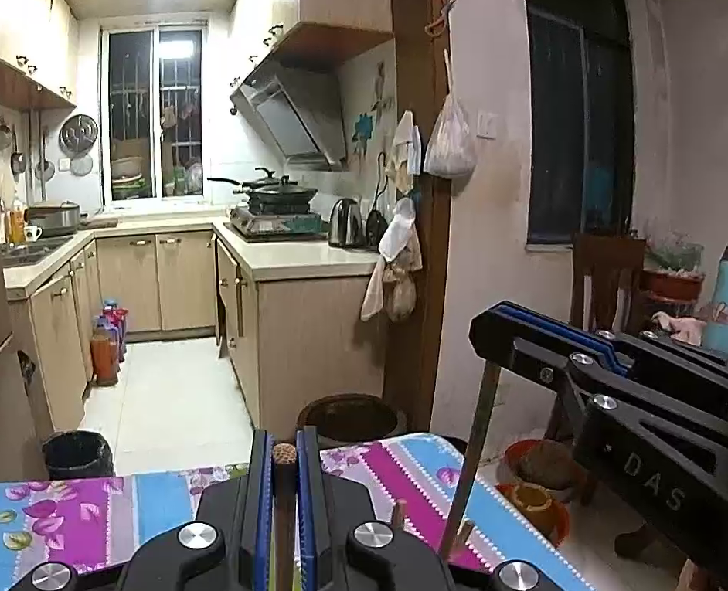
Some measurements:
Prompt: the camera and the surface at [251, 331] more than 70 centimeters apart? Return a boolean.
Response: true

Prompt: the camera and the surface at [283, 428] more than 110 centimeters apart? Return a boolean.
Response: true

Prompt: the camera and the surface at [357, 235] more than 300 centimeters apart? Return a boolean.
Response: false

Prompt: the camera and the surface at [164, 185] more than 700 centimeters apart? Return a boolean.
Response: false

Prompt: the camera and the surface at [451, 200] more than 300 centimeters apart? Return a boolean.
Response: false

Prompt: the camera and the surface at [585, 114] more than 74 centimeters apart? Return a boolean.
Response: true

